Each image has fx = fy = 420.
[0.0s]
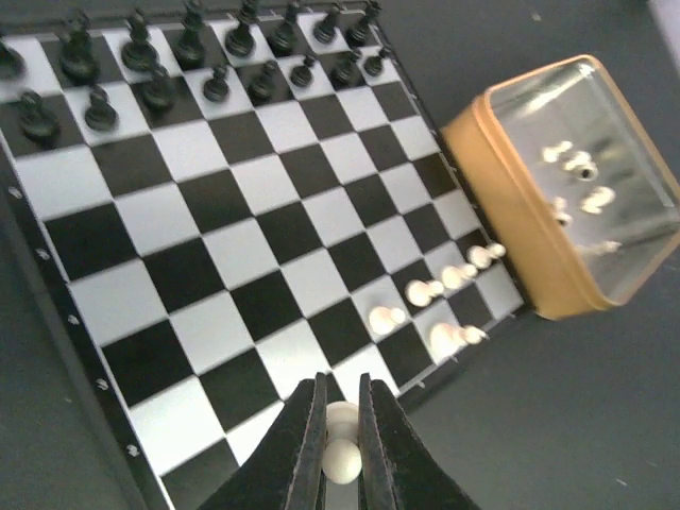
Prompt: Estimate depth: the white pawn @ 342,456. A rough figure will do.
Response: 8 centimetres

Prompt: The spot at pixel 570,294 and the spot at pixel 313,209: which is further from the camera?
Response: the spot at pixel 570,294

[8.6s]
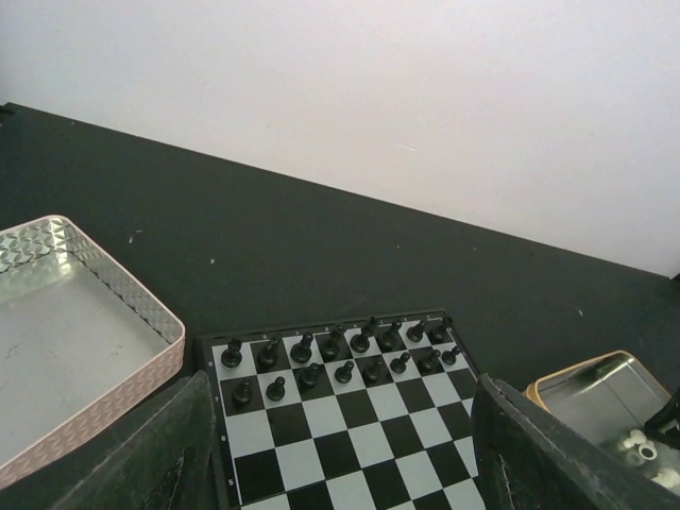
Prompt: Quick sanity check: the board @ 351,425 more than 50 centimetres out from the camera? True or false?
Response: false

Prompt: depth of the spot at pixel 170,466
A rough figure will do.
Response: 8 centimetres

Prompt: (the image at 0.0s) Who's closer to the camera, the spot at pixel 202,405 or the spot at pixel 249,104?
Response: the spot at pixel 202,405

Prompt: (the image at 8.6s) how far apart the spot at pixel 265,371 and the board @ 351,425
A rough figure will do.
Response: 9 centimetres

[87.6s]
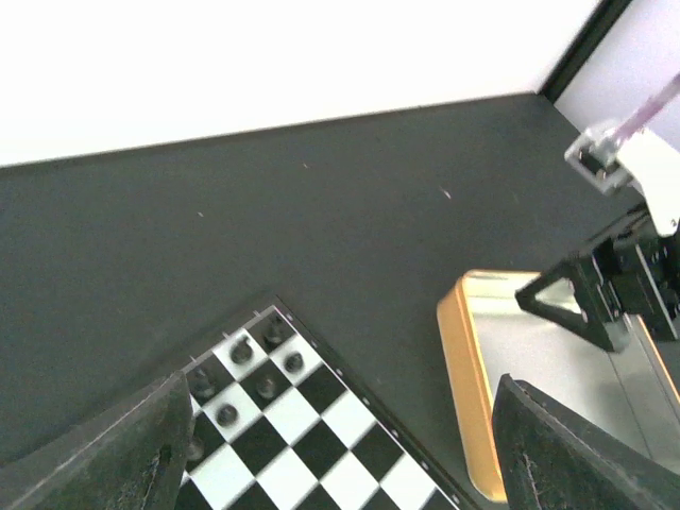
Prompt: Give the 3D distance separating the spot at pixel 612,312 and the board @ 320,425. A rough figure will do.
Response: 21 centimetres

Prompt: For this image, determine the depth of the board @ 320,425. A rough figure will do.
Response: 32 centimetres

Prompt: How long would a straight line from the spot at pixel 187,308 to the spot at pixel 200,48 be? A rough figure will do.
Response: 26 centimetres

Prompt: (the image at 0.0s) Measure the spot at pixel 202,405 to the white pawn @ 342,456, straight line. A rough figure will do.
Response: 14 centimetres

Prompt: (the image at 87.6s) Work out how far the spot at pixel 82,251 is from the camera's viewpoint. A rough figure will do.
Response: 37 centimetres

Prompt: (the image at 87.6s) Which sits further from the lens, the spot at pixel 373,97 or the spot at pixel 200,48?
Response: the spot at pixel 373,97

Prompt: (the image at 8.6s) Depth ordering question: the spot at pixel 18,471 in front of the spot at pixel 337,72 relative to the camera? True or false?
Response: true

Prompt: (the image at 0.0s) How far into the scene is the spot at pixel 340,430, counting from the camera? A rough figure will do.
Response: 9 centimetres

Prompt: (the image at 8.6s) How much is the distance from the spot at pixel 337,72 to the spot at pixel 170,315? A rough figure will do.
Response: 37 centimetres

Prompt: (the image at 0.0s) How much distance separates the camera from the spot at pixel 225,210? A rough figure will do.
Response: 23 centimetres

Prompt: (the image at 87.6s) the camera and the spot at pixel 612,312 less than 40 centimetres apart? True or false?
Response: true

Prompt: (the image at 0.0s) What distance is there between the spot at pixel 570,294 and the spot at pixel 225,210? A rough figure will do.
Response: 24 centimetres

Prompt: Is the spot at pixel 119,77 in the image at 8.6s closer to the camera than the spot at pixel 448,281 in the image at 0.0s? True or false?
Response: false

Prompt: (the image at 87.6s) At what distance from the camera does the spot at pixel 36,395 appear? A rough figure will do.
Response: 30 centimetres

